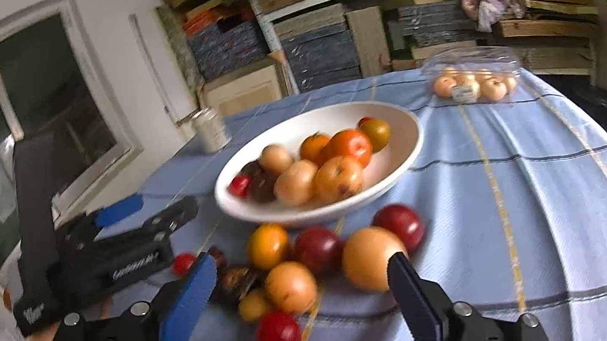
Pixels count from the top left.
Can you estimate how wide the peach-coloured fruit at pixel (291,287) actually is? 3.7 centimetres
What is the true 3D distance from the peach-coloured fruit at pixel (291,287) to the small red tomato at pixel (278,334)? 3.4 centimetres
